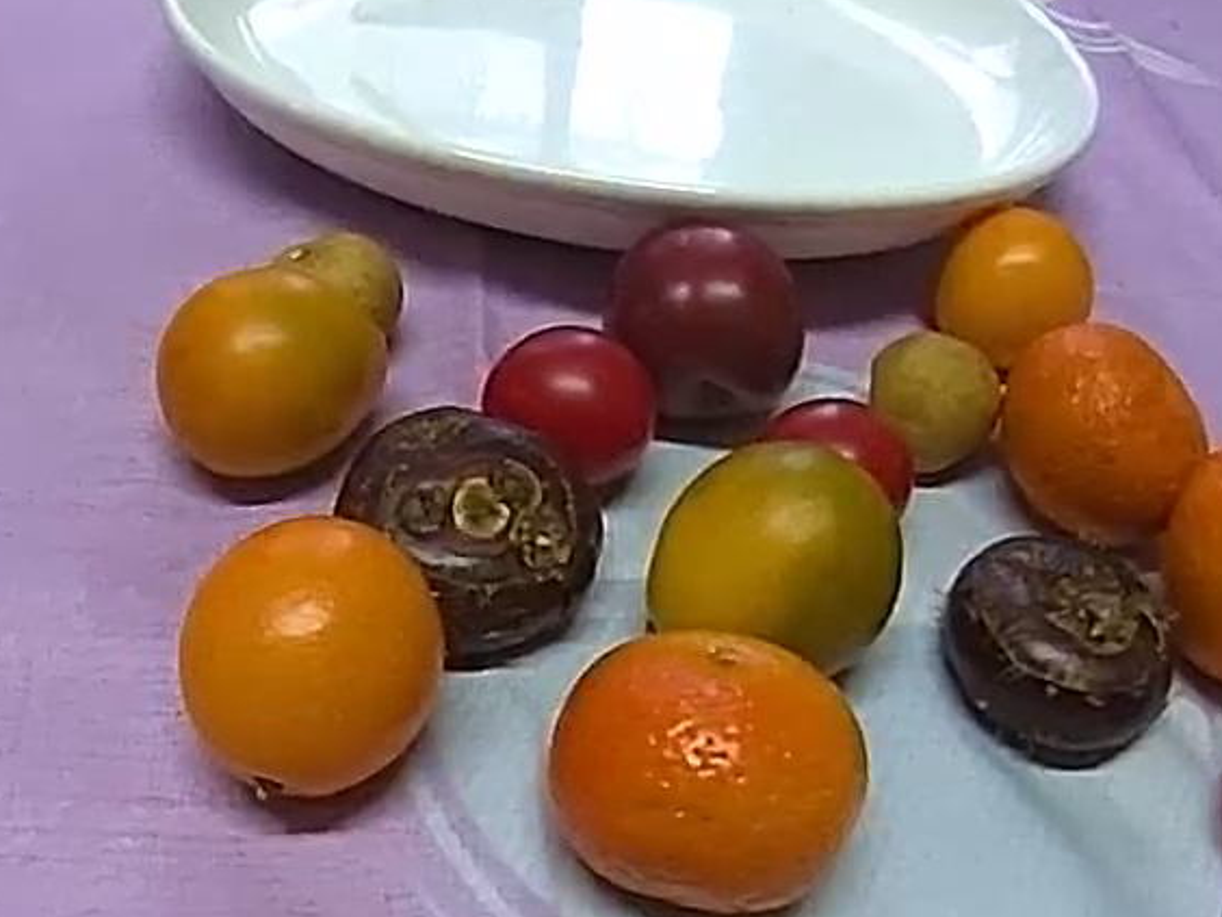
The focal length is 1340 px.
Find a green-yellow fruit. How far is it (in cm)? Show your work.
Location: (783, 538)
Opposite edges: (666, 520), (900, 578)
Span in pixels = √((900 - 666)² + (578 - 520)²) = 241 px
Physical span ≈ 3.7 cm
Distance from the camera = focal length × physical span / span in pixels = 1340 × 3.7 / 241 = 20.6 cm
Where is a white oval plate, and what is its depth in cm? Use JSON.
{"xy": [590, 48], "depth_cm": 35.7}
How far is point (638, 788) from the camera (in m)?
0.170
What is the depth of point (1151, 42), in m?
0.419
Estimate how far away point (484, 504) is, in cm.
21.0
